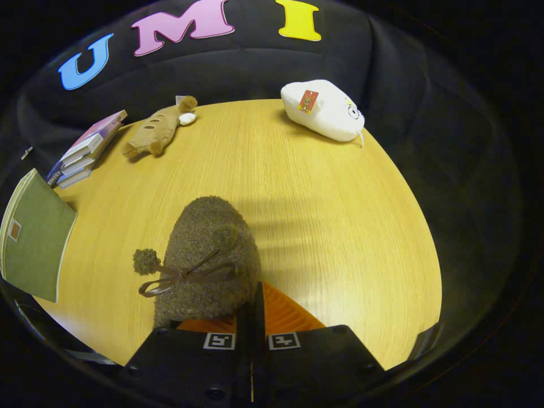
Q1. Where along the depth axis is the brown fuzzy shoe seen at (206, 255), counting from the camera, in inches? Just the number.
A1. 4.9

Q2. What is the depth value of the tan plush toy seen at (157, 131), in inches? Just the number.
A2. 13.1

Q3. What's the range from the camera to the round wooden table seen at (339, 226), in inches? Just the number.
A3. 9.3

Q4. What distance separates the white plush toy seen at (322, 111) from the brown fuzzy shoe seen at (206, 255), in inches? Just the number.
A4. 12.7

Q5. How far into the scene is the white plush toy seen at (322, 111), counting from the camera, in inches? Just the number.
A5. 11.4

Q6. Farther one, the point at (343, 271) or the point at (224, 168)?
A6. point at (224, 168)

